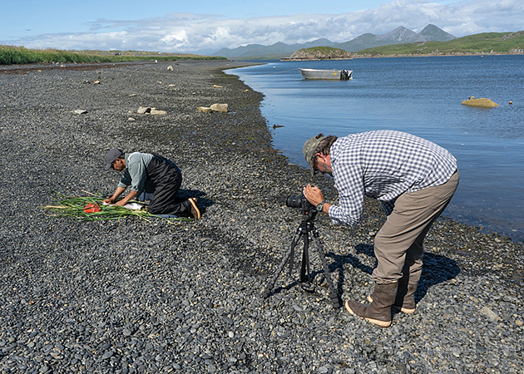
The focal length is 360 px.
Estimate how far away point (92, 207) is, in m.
8.734
